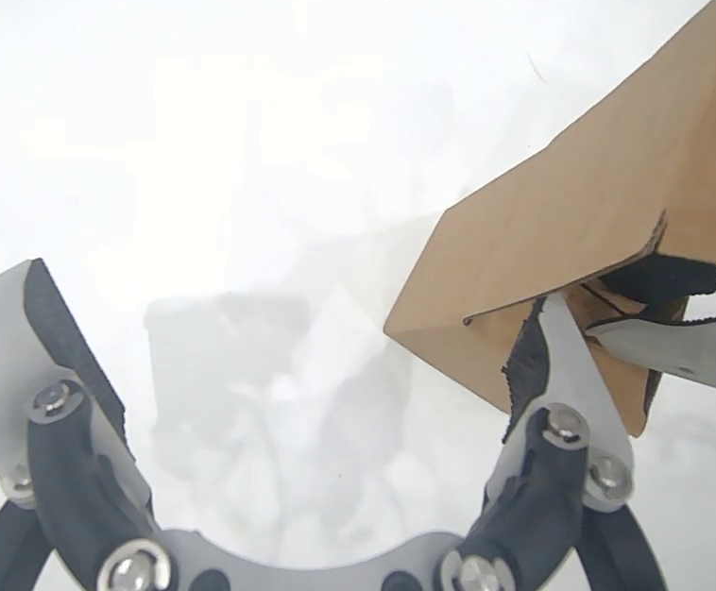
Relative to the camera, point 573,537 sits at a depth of 0.073 m.
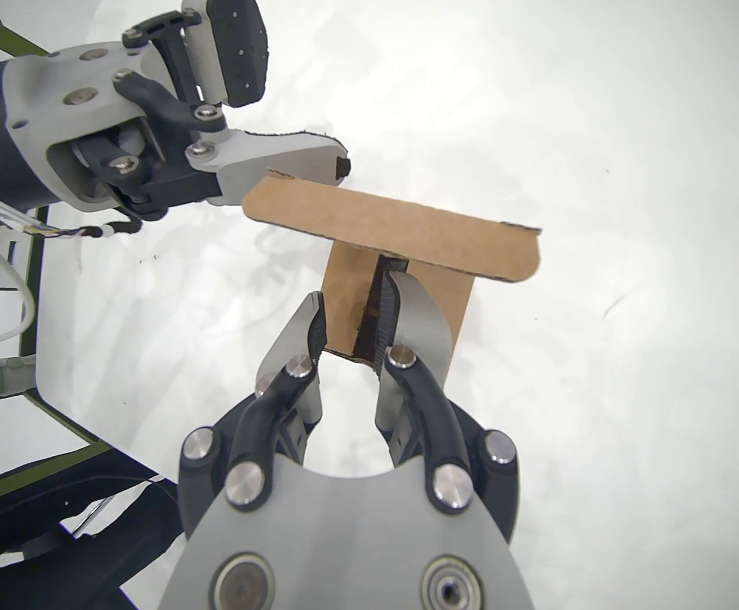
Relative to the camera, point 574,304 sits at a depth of 0.199 m.
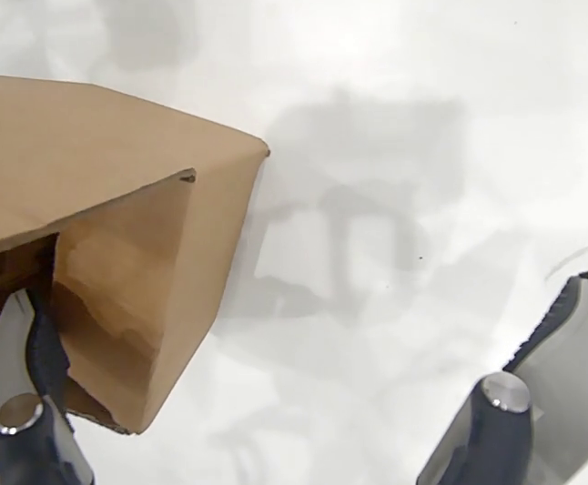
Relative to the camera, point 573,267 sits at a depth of 0.161 m.
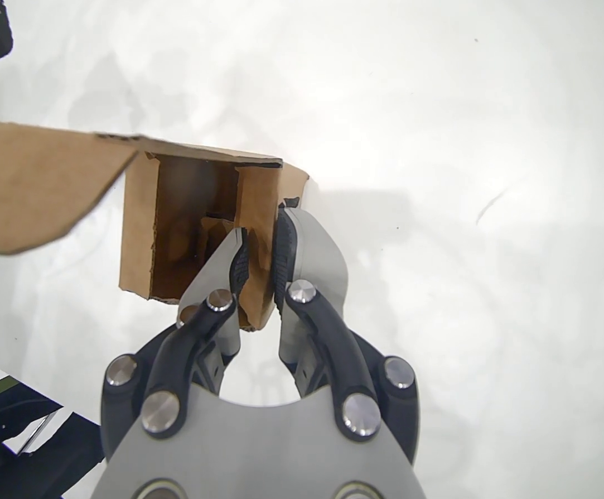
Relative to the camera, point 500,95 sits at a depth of 0.158 m.
